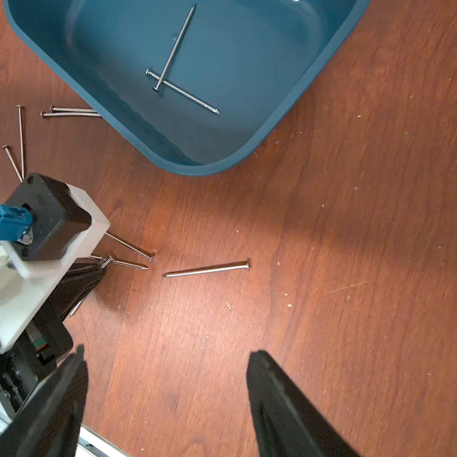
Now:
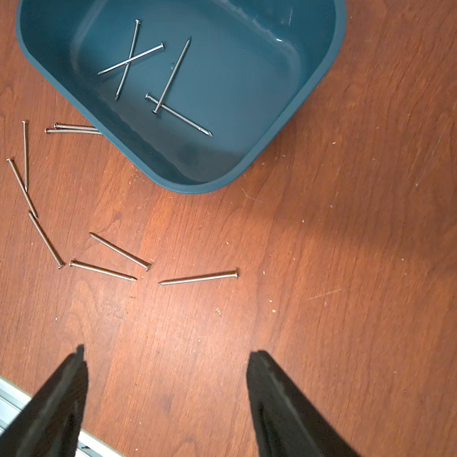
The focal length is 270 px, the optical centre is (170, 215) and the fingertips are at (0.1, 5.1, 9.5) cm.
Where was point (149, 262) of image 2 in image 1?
[152, 253]
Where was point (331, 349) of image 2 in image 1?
[354, 347]
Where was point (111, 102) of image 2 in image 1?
[109, 80]
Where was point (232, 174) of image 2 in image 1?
[241, 153]
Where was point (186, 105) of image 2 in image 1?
[190, 80]
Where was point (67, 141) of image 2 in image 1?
[65, 125]
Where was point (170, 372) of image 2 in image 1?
[176, 369]
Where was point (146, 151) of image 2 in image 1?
[147, 132]
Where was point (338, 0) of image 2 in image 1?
out of view
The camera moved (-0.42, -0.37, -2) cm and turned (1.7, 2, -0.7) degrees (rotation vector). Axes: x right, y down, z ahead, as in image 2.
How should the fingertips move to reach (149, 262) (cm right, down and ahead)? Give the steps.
Same point in image 1: (152, 253)
Lens distortion: small
Without the rotation = (152, 253) rotated by (-1.7, -2, 0.7) degrees = (142, 261)
Shift in x = 142 − 149 = -7 px, too small to triangulate
Estimated depth ≈ 26.0 cm
Right of the camera ≈ -2.0 cm
Down from the camera ≈ 4.2 cm
Offset = (right, down, depth) − fingertips = (-2.0, 4.2, 26.0) − (0.1, 5.1, 9.5) = (-2.1, -0.9, 16.5) cm
Between the fingers? no
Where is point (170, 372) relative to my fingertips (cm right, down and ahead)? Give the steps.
Same point in image 1: (176, 369)
Lens distortion: small
Without the rotation = (176, 369) rotated by (-1.7, -2, 0.7) degrees = (165, 380)
Shift in y = 380 − 372 = 8 px, too small to triangulate
Estimated depth ≈ 25.3 cm
Right of the camera ≈ 0.0 cm
Down from the camera ≈ 13.7 cm
Offset = (right, down, depth) − fingertips = (0.0, 13.7, 25.3) − (0.1, 5.1, 9.5) = (-0.1, 8.6, 15.8) cm
Between the fingers? no
